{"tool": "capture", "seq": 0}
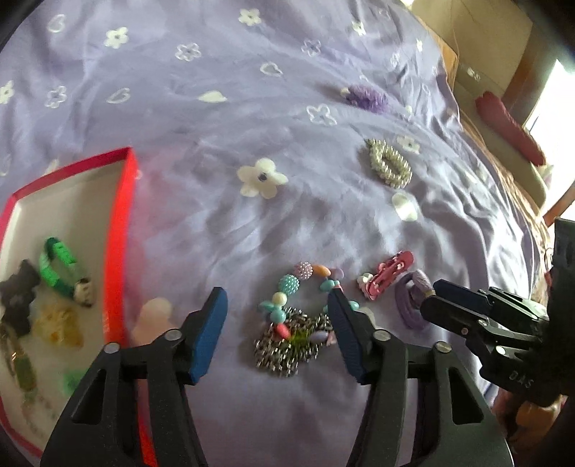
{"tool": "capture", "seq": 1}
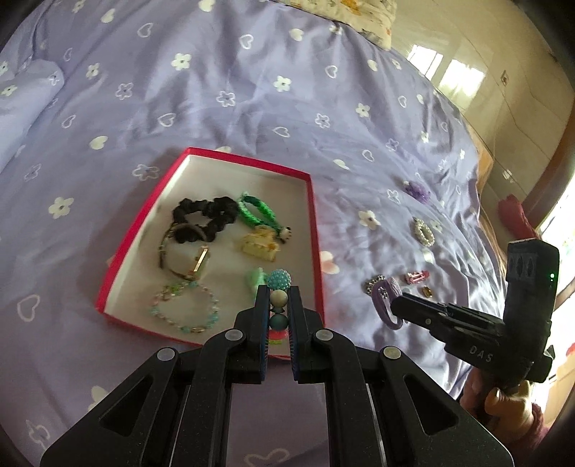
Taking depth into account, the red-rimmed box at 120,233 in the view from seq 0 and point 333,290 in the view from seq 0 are 15.0 centimeters apart.
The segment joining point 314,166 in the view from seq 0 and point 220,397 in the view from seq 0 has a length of 20.4 centimeters.
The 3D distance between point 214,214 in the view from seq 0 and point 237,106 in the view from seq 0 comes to 15.3 centimeters.
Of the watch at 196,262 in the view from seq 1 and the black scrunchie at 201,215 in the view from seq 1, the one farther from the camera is the black scrunchie.
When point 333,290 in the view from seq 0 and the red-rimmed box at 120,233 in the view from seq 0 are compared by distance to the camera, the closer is point 333,290 in the view from seq 0.
